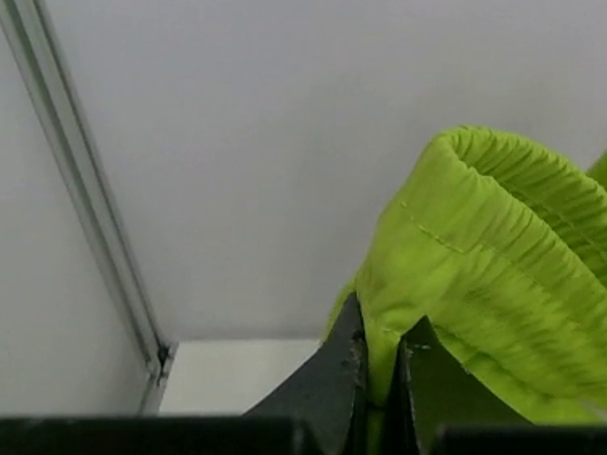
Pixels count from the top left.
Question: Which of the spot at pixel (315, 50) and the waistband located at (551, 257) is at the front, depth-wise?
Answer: It's the waistband located at (551, 257).

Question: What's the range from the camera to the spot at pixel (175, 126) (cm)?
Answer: I'd estimate 66.1 cm.

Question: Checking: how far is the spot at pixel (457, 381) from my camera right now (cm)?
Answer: I'd estimate 9.4 cm.

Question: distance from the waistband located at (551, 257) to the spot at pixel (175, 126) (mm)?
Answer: About 560 mm.

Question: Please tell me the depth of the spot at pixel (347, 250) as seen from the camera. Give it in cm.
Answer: Estimated at 75.1 cm.

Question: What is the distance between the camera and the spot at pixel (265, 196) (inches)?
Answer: 27.9 in or so.

